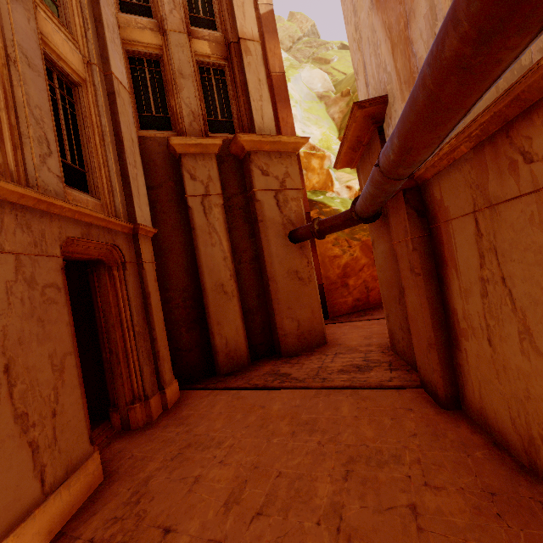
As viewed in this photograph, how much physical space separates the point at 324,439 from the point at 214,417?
2554 millimetres

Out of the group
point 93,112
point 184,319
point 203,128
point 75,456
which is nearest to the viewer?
point 75,456

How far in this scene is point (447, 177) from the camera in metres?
3.83

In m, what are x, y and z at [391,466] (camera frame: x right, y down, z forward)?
(1.61, 2.62, 3.65)

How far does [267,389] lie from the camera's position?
6.81 meters

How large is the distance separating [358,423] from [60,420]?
465 cm

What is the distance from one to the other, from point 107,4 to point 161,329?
8.71 meters

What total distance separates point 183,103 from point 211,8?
4446 mm

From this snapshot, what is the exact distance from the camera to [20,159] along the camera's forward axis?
4121 millimetres

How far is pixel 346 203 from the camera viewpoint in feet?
58.7

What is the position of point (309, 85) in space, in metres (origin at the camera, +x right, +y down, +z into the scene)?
(3.62, -17.83, 26.00)

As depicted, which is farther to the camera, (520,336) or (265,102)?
(265,102)

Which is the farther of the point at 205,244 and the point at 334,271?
the point at 334,271

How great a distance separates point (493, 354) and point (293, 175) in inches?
321

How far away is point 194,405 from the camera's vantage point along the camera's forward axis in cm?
663

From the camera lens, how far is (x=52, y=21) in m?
5.61

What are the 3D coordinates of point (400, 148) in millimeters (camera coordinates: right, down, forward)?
(1361, -1298, 2875)

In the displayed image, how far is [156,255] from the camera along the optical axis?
27.8 ft

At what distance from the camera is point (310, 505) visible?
3271mm

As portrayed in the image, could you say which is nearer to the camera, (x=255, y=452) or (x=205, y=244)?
(x=255, y=452)

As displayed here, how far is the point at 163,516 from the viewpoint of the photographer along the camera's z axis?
11.5ft

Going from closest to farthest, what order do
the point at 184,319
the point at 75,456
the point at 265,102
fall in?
1. the point at 75,456
2. the point at 184,319
3. the point at 265,102

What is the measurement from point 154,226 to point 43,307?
496cm
